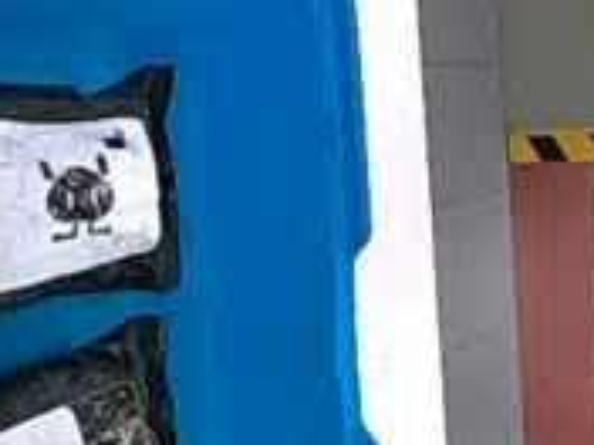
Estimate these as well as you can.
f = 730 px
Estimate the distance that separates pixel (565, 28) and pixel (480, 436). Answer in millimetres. 1236 millimetres
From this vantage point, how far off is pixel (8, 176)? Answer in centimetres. 22.5 centimetres
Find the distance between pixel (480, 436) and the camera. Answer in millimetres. 2246 millimetres
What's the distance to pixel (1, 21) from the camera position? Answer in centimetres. 25.7 centimetres
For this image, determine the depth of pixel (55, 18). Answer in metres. 0.267 metres
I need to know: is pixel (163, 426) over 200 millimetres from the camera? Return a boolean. true
